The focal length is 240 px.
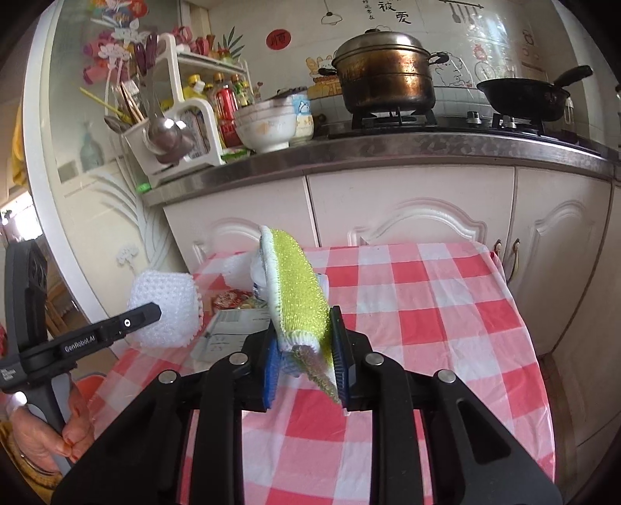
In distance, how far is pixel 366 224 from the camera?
433 mm

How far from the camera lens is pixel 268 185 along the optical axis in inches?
17.34

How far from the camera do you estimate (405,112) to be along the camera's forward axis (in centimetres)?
47.3

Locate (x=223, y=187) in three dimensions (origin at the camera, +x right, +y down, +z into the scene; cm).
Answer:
(-17.5, -13.7, 46.5)

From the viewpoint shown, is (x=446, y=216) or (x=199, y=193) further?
(x=199, y=193)

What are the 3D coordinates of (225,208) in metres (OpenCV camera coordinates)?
(-0.178, -0.098, 0.492)

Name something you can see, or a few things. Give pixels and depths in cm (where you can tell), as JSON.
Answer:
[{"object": "black pan", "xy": [524, 97]}, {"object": "utensil rack", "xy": [214, 136], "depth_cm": 40.6}, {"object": "printed packet", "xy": [233, 330], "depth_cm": 25.7}, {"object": "yellow-green sponge cloth", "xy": [299, 291], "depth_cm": 12.0}, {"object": "steel pot", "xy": [384, 74], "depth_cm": 39.8}]

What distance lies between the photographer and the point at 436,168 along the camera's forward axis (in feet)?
1.129

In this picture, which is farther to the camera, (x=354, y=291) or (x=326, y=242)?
(x=326, y=242)

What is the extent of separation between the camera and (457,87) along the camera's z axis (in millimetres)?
591

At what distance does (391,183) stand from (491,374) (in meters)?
0.331

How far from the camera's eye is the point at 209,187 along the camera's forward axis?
1.479 feet

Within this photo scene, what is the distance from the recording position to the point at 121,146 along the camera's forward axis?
0.454 metres

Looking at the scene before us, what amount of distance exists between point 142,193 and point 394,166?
0.603 meters

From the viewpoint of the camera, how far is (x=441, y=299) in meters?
0.278

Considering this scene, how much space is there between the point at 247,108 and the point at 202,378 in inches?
17.40

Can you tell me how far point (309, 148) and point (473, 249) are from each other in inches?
13.25

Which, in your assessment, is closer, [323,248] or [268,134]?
[268,134]
